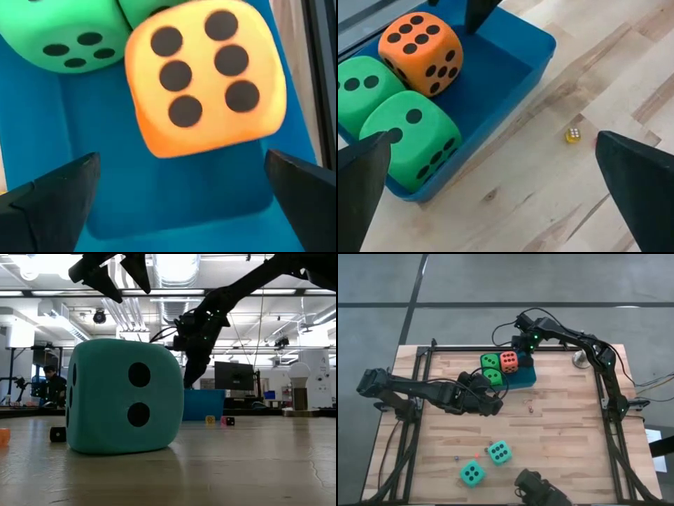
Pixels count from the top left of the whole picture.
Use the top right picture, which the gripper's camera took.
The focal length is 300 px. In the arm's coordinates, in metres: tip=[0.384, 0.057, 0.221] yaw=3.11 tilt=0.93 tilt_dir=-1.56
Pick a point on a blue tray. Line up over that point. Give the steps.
Blue tray: pixel (534, 46)
Going straight down, the gripper lands at: (491, 233)
Error right in the picture ≈ 0.066 m
Error up in the picture ≈ 0.219 m
Picture right, in the arm's axes = (cos(yaw), sin(yaw)) = (cos(3.11), sin(3.11)) = (-1.000, 0.032)
Picture up, in the arm's axes = (-sin(yaw), cos(yaw)) = (-0.032, -1.000)
Move = error right × picture right + error up × picture up = 0.066 × (-1.000, 0.032) + 0.219 × (-0.032, -1.000) = (-0.073, -0.217) m
Target = tip + move = (0.384, 0.057) + (-0.073, -0.217) = (0.311, -0.160) m
Distance to move = √((-0.073)² + (-0.217)²) = 0.229 m
Already lined up (within 0.02 m)? 0.229 ≥ 0.02, so no
